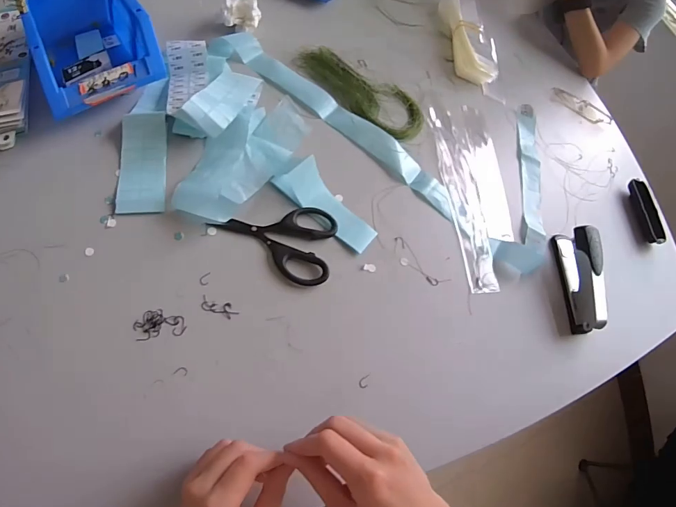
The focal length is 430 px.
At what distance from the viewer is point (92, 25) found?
16.26 inches

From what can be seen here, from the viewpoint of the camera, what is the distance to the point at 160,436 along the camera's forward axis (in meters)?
0.28

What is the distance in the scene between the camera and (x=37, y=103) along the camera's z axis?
13.99 inches

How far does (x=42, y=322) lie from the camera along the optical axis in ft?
0.93

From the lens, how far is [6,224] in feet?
0.99

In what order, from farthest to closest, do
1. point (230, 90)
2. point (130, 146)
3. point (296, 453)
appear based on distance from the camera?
1. point (230, 90)
2. point (130, 146)
3. point (296, 453)

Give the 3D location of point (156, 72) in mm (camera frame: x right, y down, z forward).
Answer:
(-179, -186, 376)

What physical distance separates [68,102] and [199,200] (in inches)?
6.64

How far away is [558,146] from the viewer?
0.59 m

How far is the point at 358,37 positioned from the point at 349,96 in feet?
0.44

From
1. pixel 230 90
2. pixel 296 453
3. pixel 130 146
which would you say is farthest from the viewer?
pixel 230 90

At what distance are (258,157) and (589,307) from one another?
0.40 metres

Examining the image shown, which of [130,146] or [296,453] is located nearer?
[296,453]

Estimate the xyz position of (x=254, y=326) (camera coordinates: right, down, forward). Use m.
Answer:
(-0.068, 0.060, 0.341)

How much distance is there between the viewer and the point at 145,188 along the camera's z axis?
35.7 centimetres

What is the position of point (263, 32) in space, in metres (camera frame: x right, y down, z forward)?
(-0.091, -0.298, 0.510)

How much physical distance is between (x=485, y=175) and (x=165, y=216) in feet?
1.21

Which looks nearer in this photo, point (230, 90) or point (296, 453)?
point (296, 453)

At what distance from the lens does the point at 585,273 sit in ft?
1.44

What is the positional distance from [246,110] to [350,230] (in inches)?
6.18

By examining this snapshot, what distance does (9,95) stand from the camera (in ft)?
1.04

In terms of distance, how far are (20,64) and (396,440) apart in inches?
20.72
